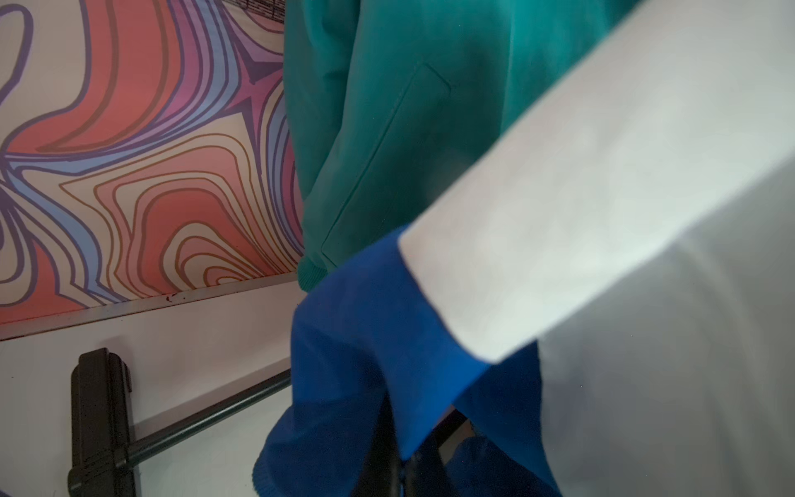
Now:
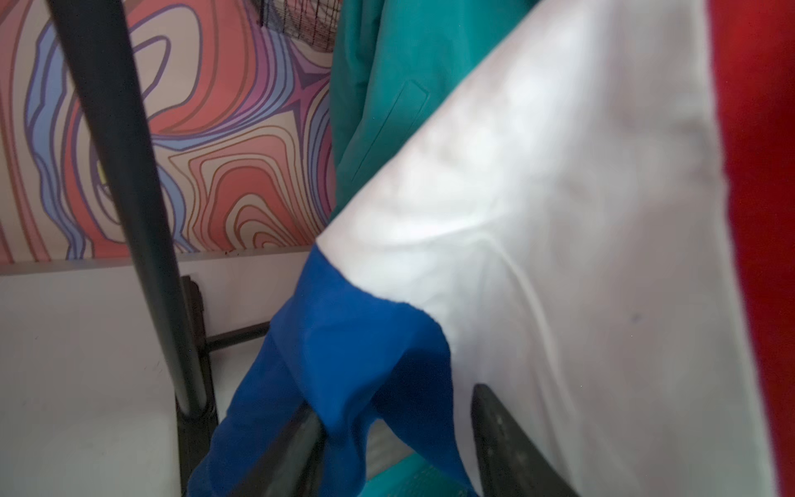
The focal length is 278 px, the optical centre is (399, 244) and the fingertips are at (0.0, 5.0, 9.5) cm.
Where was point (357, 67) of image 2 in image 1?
[327, 45]
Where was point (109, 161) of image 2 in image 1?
out of view
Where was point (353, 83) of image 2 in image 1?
[321, 70]
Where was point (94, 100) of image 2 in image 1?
out of view
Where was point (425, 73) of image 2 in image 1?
[451, 50]
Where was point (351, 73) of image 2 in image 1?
[316, 53]
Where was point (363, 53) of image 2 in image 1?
[336, 21]
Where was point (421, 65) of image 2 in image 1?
[445, 34]
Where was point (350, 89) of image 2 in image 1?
[317, 81]
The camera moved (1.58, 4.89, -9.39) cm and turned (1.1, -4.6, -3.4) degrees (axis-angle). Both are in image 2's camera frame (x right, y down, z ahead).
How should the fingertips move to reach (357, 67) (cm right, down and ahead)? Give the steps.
Match in image 1: (327, 45)
Lens distortion: small, but non-square pixels can throw off triangulation
Estimated depth ≈ 24.0 cm
Right of the camera ≈ -3.6 cm
Down from the camera ≈ -14.3 cm
From the fingertips = (right, down, depth) − fingertips = (-3.6, -14.3, 24.0) − (0.0, 5.0, 9.5) = (-3.6, -19.3, 14.5) cm
Would the fingertips close on that exact spot? no
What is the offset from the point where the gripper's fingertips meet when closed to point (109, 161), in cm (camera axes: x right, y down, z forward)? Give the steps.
Match in image 1: out of view, so can't triangulate
Estimated depth ≈ 13.1 cm
Right of the camera ≈ -13.7 cm
Down from the camera ≈ -3.7 cm
From the fingertips = (right, down, depth) − fingertips = (-13.7, -3.7, 13.1) − (0.0, 5.0, 9.5) = (-13.7, -8.7, 3.6) cm
Would the fingertips close on that exact spot? no
